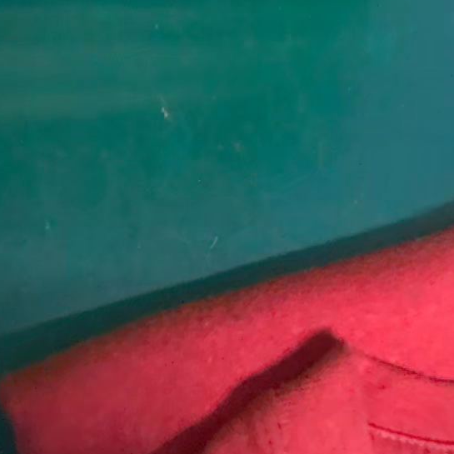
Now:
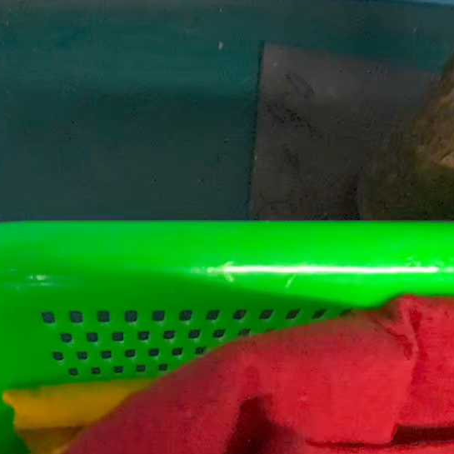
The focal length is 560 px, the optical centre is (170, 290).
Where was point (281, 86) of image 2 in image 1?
out of view
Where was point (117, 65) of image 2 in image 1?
out of view
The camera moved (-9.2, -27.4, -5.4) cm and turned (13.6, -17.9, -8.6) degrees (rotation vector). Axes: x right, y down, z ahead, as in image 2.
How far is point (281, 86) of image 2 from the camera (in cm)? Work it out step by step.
In image 1: out of view, so can't triangulate
Estimated depth ≈ 26.7 cm
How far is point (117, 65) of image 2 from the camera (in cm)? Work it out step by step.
In image 1: out of view, so can't triangulate
Estimated depth ≈ 26.4 cm
